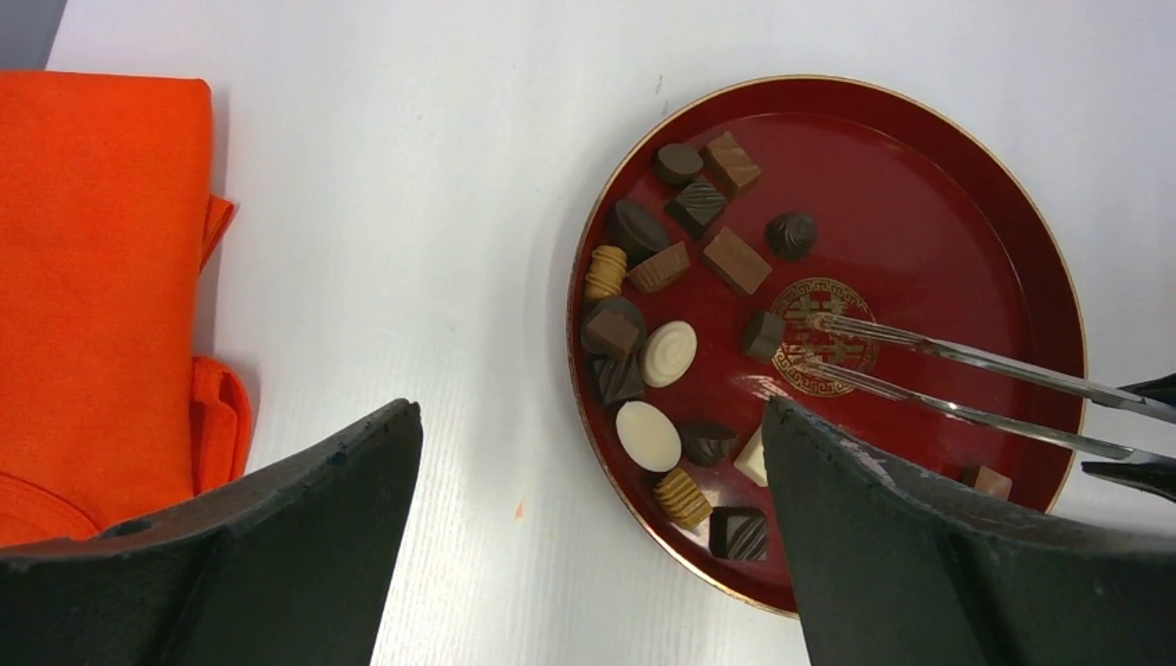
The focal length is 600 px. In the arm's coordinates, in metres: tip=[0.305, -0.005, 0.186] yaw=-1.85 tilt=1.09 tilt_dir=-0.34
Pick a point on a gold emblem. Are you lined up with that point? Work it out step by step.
Gold emblem: pixel (818, 294)
Going straight down, the gripper lands at: (554, 434)
Offset right in the picture ≈ 0.153 m
Offset up in the picture ≈ 0.079 m
Picture right, in the arm's axes = (cos(yaw), sin(yaw)) = (cos(-1.85), sin(-1.85)) = (-0.276, -0.961)
Picture up, in the arm's axes = (-sin(yaw), cos(yaw)) = (0.961, -0.276)
Move = offset right × picture right + offset up × picture up = 0.153 × (-0.276, -0.961) + 0.079 × (0.961, -0.276) = (0.034, -0.169) m
Target = tip + move = (0.305, -0.005) + (0.034, -0.169) = (0.339, -0.174) m
Distance to move = √(0.034² + (-0.169)²) = 0.172 m
Lined up (within 0.02 m)? 0.172 ≥ 0.02, so no
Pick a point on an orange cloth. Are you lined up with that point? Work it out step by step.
Orange cloth: pixel (124, 412)
Going straight down, the gripper lands at: (554, 434)
Offset right in the picture ≈ -0.201 m
Offset up in the picture ≈ 0.009 m
Picture right, in the arm's axes = (cos(yaw), sin(yaw)) = (cos(-1.85), sin(-1.85)) = (-0.276, -0.961)
Picture up, in the arm's axes = (-sin(yaw), cos(yaw)) = (0.961, -0.276)
Move = offset right × picture right + offset up × picture up = -0.201 × (-0.276, -0.961) + 0.009 × (0.961, -0.276) = (0.064, 0.191) m
Target = tip + move = (0.305, -0.005) + (0.064, 0.191) = (0.369, 0.186) m
Distance to move = √(0.064² + 0.191²) = 0.201 m
Lined up (within 0.02 m)? 0.201 ≥ 0.02, so no
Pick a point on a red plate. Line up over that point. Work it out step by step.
Red plate: pixel (932, 260)
Going straight down, the gripper lands at: (554, 434)
Offset right in the picture ≈ 0.230 m
Offset up in the picture ≈ 0.104 m
Picture right, in the arm's axes = (cos(yaw), sin(yaw)) = (cos(-1.85), sin(-1.85)) = (-0.276, -0.961)
Picture up, in the arm's axes = (-sin(yaw), cos(yaw)) = (0.961, -0.276)
Move = offset right × picture right + offset up × picture up = 0.230 × (-0.276, -0.961) + 0.104 × (0.961, -0.276) = (0.036, -0.250) m
Target = tip + move = (0.305, -0.005) + (0.036, -0.250) = (0.341, -0.255) m
Distance to move = √(0.036² + (-0.250)²) = 0.253 m
Already lined up (within 0.02 m)? 0.253 ≥ 0.02, so no
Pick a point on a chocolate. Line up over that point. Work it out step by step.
Chocolate: pixel (737, 262)
Going straight down, the gripper lands at: (554, 434)
Offset right in the picture ≈ 0.098 m
Offset up in the picture ≈ 0.091 m
Picture right, in the arm's axes = (cos(yaw), sin(yaw)) = (cos(-1.85), sin(-1.85)) = (-0.276, -0.961)
Picture up, in the arm's axes = (-sin(yaw), cos(yaw)) = (0.961, -0.276)
Move = offset right × picture right + offset up × picture up = 0.098 × (-0.276, -0.961) + 0.091 × (0.961, -0.276) = (0.060, -0.119) m
Target = tip + move = (0.305, -0.005) + (0.060, -0.119) = (0.365, -0.124) m
Distance to move = √(0.060² + (-0.119)²) = 0.133 m
Already lined up (within 0.02 m)? 0.133 ≥ 0.02, so no
